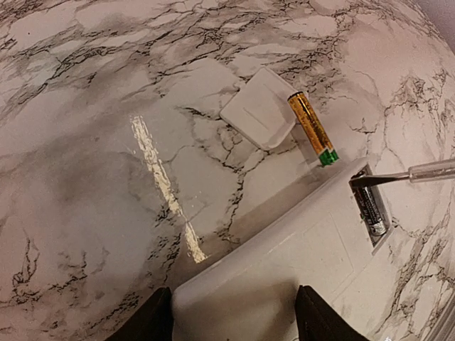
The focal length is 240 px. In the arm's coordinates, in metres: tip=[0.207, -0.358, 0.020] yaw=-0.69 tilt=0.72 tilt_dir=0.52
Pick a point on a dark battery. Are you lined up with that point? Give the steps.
Dark battery: at (371, 212)
Where the gripper would land, going straight down: (234, 300)
Error right in the picture ≈ 0.082 m
Error up in the picture ≈ 0.037 m
Picture right, in the arm's axes = (cos(yaw), sin(yaw)) = (cos(-0.69), sin(-0.69)) = (0.771, -0.637)
Picture up, in the arm's axes = (-sin(yaw), cos(yaw)) = (0.637, 0.771)
Move = error right · picture right + error up · picture up = 0.082 · (0.771, -0.637) + 0.037 · (0.637, 0.771) = (0.087, -0.024) m
Goal = tip + move = (0.207, -0.358) + (0.087, -0.024) = (0.294, -0.382) m
Distance to move = √(0.087² + (-0.024)²) = 0.090 m
Lined up (within 0.02 m)? 0.090 ≥ 0.02, so no
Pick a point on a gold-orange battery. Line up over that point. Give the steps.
Gold-orange battery: at (312, 128)
Where the gripper would land, going straight down: (234, 300)
Error right in the picture ≈ 0.046 m
Error up in the picture ≈ 0.083 m
Picture right, in the arm's axes = (cos(yaw), sin(yaw)) = (cos(-0.69), sin(-0.69)) = (0.771, -0.637)
Picture up, in the arm's axes = (-sin(yaw), cos(yaw)) = (0.637, 0.771)
Move = error right · picture right + error up · picture up = 0.046 · (0.771, -0.637) + 0.083 · (0.637, 0.771) = (0.088, 0.035) m
Goal = tip + move = (0.207, -0.358) + (0.088, 0.035) = (0.295, -0.323) m
Distance to move = √(0.088² + 0.035²) = 0.095 m
Lined up to begin with (within 0.02 m)? 0.095 ≥ 0.02, so no
